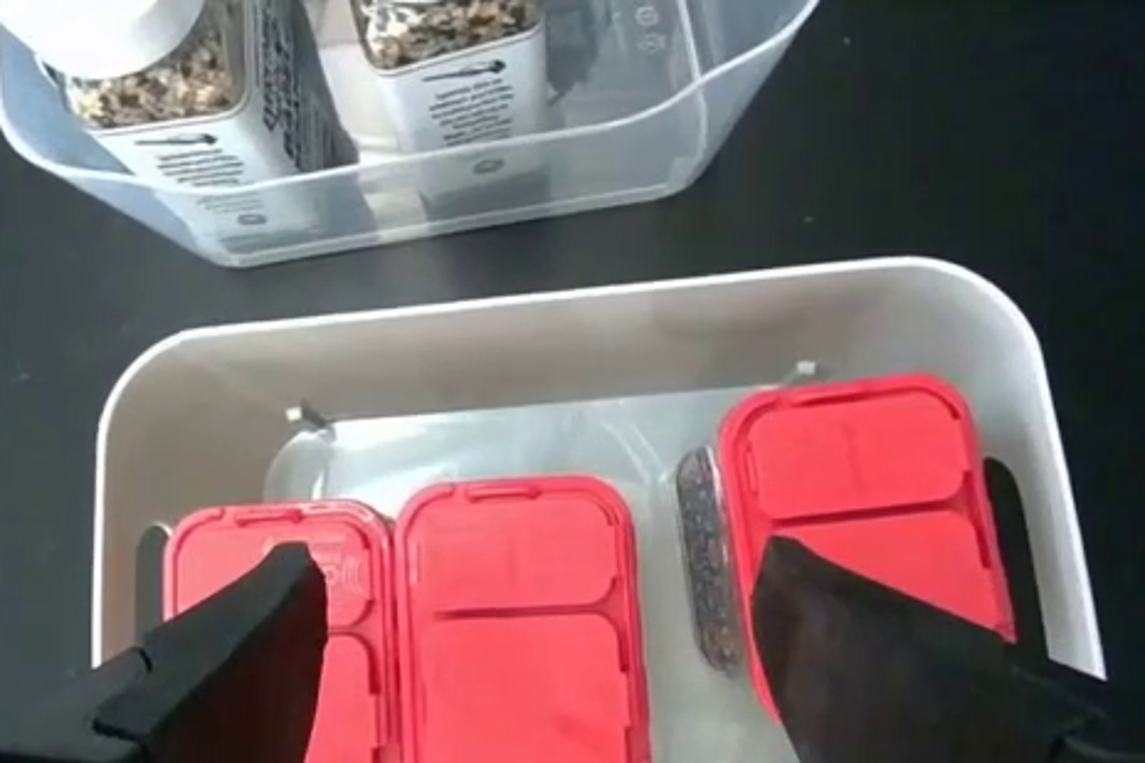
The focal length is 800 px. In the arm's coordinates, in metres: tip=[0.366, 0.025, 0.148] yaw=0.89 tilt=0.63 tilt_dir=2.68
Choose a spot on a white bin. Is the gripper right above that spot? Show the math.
White bin: pixel (581, 319)
Going straight down, the gripper lands at: (555, 606)
Offset right in the image ≈ 0.007 m
Offset up in the image ≈ 0.063 m
Image right, in the arm's axes = (cos(yaw), sin(yaw)) = (cos(0.89), sin(0.89)) = (0.629, 0.777)
Image up, in the arm's axes = (-sin(yaw), cos(yaw)) = (-0.777, 0.629)
Move = offset right × image right + offset up × image up = 0.007 × (0.629, 0.777) + 0.063 × (-0.777, 0.629) = (-0.045, 0.045) m
Target = tip + move = (0.366, 0.025) + (-0.045, 0.045) = (0.321, 0.070) m
Distance to move = √((-0.045)² + 0.045²) = 0.064 m
Lined up (within 0.02 m)? 0.064 ≥ 0.02, so no
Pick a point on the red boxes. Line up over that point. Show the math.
Red boxes: pixel (516, 648)
Going straight down, the gripper lands at: (555, 606)
Offset right in the image ≈ -0.008 m
Offset up in the image ≈ -0.008 m
Image right, in the arm's axes = (cos(yaw), sin(yaw)) = (cos(0.89), sin(0.89)) = (0.629, 0.777)
Image up, in the arm's axes = (-sin(yaw), cos(yaw)) = (-0.777, 0.629)
Move = offset right × image right + offset up × image up = -0.008 × (0.629, 0.777) + (-0.008) × (-0.777, 0.629) = (0.001, -0.011) m
Target = tip + move = (0.366, 0.025) + (0.001, -0.011) = (0.367, 0.014) m
Distance to move = √(0.001² + (-0.011)²) = 0.011 m
Lined up before the move (within 0.02 m)? 0.011 < 0.02, so yes
